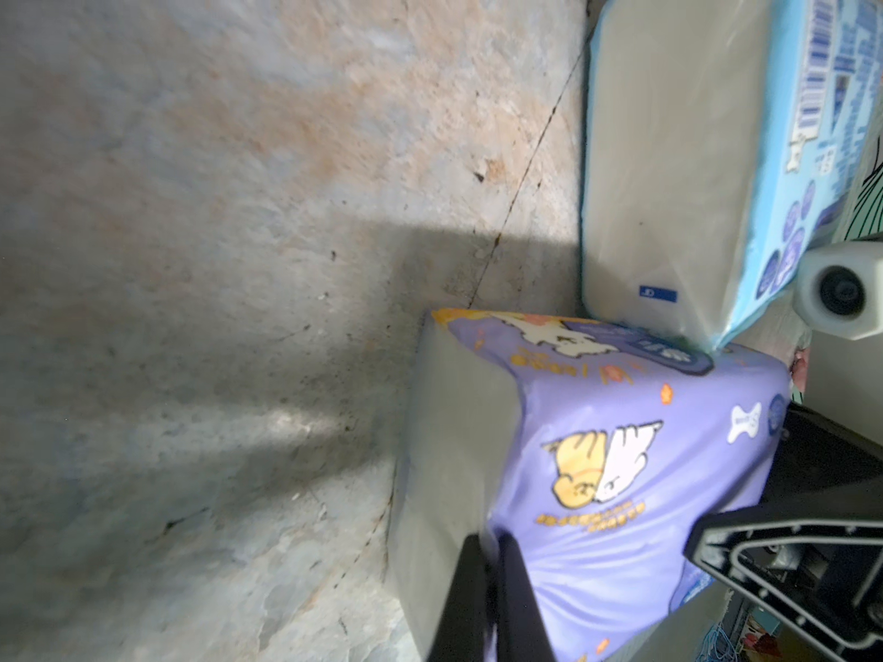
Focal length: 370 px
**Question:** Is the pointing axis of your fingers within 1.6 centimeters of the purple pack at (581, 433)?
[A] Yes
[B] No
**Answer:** B

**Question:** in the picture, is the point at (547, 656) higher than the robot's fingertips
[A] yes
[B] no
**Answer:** B

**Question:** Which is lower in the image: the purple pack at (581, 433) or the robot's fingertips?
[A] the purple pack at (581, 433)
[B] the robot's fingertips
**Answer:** B

